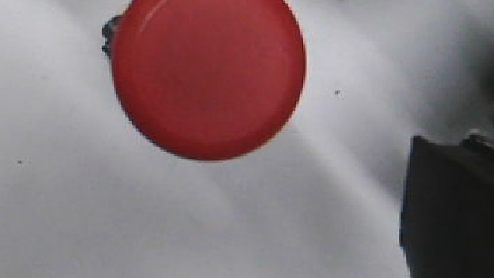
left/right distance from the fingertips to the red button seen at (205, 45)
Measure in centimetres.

Right 0.8 centimetres

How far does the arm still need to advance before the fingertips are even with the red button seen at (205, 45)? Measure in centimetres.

2.7 centimetres

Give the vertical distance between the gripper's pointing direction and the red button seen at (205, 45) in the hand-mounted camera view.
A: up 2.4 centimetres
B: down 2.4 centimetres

A

